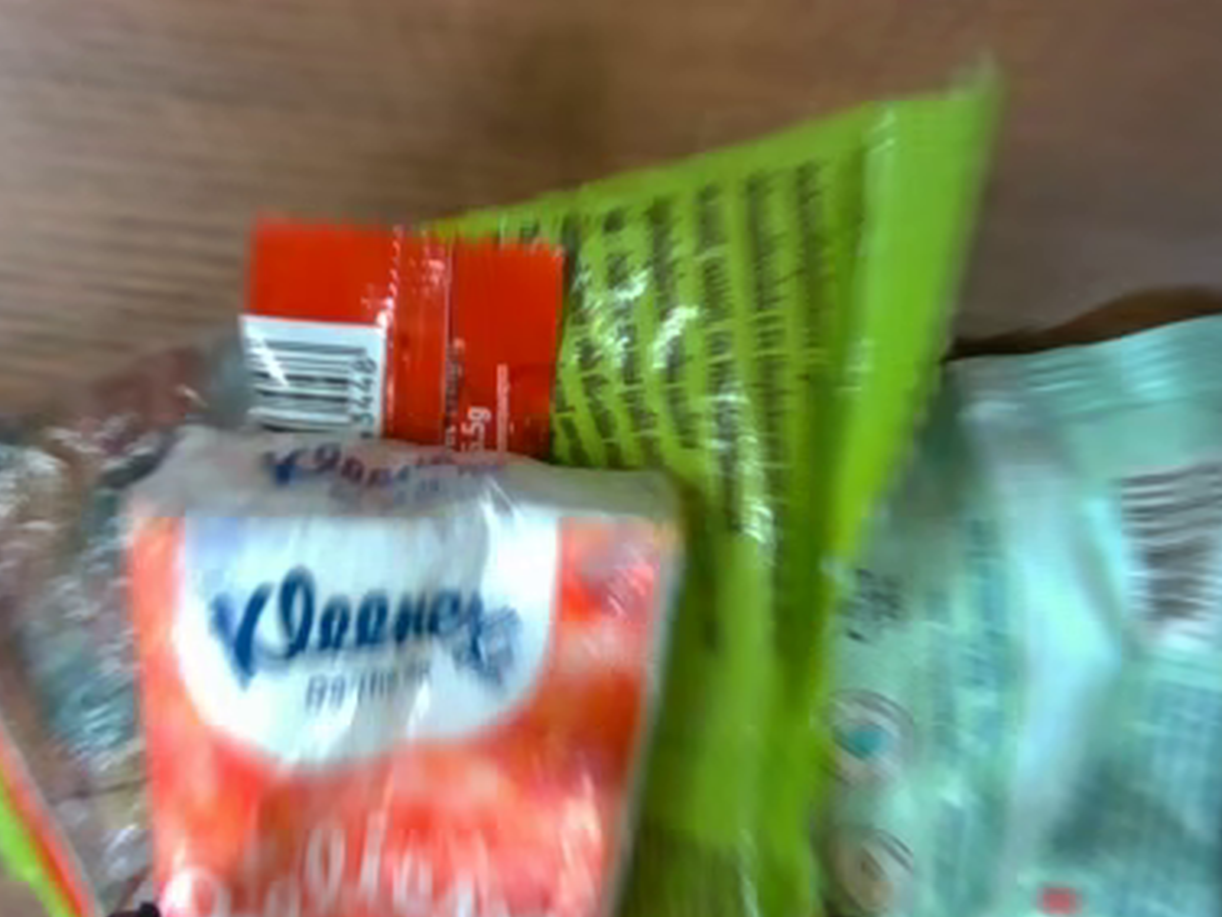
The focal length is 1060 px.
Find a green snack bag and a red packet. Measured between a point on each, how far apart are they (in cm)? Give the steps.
Green snack bag: pixel (762, 255), depth ≈ 10.3 cm
Red packet: pixel (401, 320), depth ≈ 10.8 cm
Offset in the image plane ≈ 3.6 cm
Depth offset = 10.8 - 10.3 = 0.5 cm
Distance = √(offset in the image plane² + depth offset²) = √(3.6² + 0.5²) = 3.6 cm
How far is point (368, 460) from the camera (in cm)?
10.2
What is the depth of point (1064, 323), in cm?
14.5
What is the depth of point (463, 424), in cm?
11.0
